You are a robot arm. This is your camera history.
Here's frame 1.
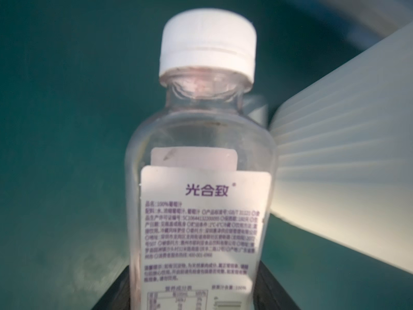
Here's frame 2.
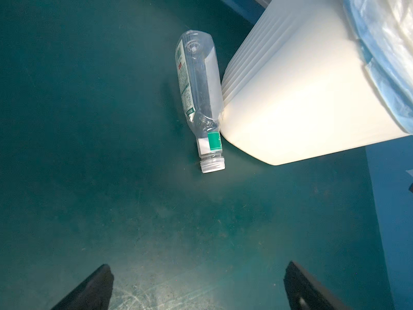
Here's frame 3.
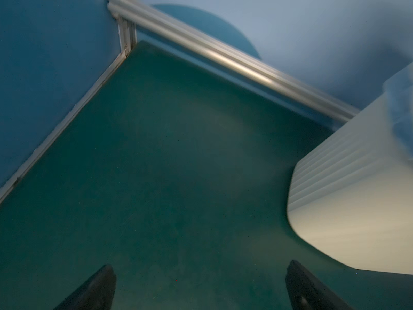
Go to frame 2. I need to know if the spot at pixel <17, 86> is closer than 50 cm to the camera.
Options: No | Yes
Yes
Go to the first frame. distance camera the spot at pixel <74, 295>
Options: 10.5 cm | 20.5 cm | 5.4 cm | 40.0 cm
20.5 cm
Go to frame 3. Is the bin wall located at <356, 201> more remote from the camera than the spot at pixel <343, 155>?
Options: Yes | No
No
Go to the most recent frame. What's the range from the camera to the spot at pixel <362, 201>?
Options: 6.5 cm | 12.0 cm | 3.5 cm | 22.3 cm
22.3 cm
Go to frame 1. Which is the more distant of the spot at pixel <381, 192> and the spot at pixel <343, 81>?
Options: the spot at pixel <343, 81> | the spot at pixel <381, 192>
the spot at pixel <343, 81>
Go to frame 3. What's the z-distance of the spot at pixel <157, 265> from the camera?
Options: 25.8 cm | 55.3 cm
25.8 cm
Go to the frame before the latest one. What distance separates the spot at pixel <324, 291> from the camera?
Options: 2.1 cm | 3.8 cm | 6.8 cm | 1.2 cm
6.8 cm
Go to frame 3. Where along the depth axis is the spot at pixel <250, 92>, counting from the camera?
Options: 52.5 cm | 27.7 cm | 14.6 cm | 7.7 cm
52.5 cm
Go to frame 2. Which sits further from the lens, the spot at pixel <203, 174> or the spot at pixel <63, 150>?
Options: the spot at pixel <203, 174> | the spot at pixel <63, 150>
the spot at pixel <203, 174>
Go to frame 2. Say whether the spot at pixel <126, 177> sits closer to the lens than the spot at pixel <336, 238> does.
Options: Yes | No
Yes
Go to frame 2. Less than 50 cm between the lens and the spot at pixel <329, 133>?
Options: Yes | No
Yes
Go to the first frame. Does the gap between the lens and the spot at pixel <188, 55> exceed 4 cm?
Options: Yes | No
Yes
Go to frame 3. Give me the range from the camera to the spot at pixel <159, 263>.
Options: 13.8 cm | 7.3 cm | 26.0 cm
26.0 cm
